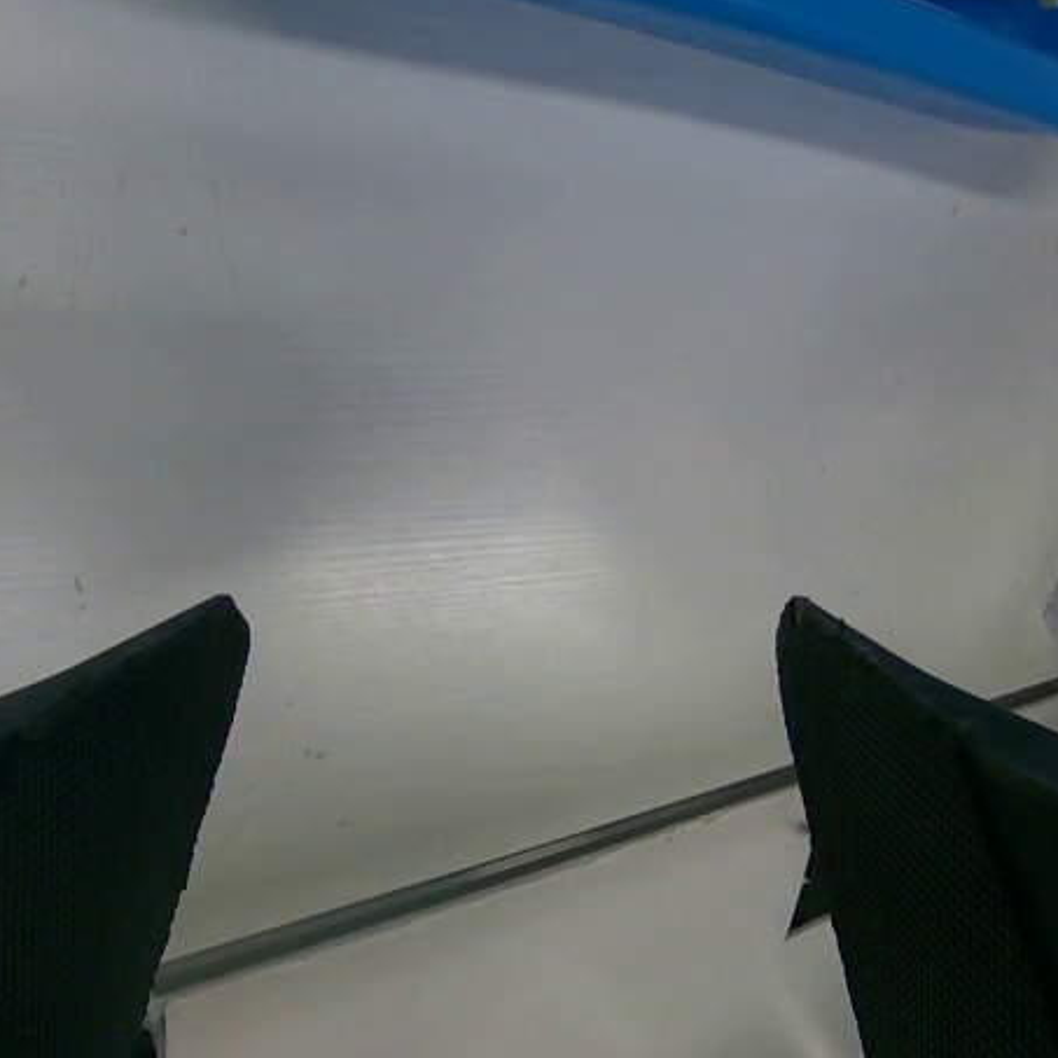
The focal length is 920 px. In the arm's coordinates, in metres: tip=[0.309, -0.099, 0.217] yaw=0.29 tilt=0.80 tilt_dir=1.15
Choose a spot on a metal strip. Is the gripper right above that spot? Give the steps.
Metal strip: at (295, 940)
Where the gripper would land: (194, 401)
Offset right in the picture ≈ 0.018 m
Offset up in the picture ≈ -0.242 m
Picture right, in the arm's axes = (cos(yaw), sin(yaw)) = (cos(0.29), sin(0.29)) = (0.958, 0.286)
Picture up, in the arm's axes = (-sin(yaw), cos(yaw)) = (-0.286, 0.958)
Move = offset right * picture right + offset up * picture up = 0.018 * (0.958, 0.286) + (-0.242) * (-0.286, 0.958) = (0.086, -0.227) m
Target = tip + move = (0.309, -0.099) + (0.086, -0.227) = (0.395, -0.326) m
Distance to move = sqrt(0.086^2 + (-0.227)^2) = 0.243 m
Lined up (within 0.02 m)? 0.243 >= 0.02, so no
